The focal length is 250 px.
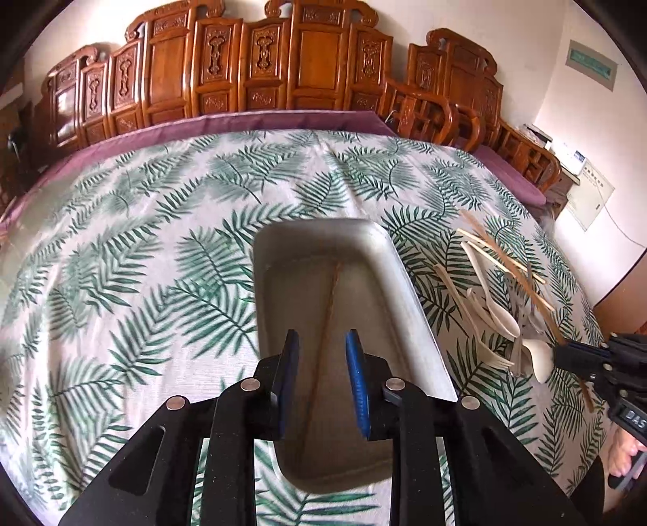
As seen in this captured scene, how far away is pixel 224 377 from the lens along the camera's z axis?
0.177 metres

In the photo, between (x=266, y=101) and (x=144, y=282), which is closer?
(x=144, y=282)

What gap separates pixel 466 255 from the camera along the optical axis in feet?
0.999

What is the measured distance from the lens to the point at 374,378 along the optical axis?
8.5 cm

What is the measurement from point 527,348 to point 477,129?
2.444 ft

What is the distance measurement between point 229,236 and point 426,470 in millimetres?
279

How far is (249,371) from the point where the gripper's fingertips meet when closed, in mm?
90

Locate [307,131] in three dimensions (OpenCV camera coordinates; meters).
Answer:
(-0.035, -0.318, 0.486)

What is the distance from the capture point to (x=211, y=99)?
0.829 m

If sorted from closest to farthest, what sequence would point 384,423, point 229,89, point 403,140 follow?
point 384,423, point 403,140, point 229,89

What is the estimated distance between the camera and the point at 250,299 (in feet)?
0.737

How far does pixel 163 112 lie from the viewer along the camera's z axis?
792 mm

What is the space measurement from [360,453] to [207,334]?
0.161m

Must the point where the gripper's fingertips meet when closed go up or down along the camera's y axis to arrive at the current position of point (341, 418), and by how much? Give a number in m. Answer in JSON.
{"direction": "down", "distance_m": 0.076}

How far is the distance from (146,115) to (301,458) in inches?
53.67

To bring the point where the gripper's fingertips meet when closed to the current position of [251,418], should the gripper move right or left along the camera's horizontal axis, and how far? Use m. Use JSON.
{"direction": "left", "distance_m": 0.023}

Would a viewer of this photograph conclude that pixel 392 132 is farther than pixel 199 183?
Yes

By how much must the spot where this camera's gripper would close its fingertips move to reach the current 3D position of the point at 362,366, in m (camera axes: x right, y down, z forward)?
(0.016, 0.001, -0.039)

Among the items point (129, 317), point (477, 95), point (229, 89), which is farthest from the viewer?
point (477, 95)

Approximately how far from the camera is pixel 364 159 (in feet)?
1.410

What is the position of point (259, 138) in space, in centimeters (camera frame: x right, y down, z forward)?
(-13.1, -28.1, 44.4)

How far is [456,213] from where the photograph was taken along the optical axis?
0.364 metres

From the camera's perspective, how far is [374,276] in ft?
0.830

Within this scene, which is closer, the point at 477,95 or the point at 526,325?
the point at 526,325

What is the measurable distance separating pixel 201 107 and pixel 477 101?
148.1 centimetres

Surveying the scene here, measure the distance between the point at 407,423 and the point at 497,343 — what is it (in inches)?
9.51

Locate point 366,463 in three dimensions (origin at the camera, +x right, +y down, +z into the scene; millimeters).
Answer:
(33, 143, 149)
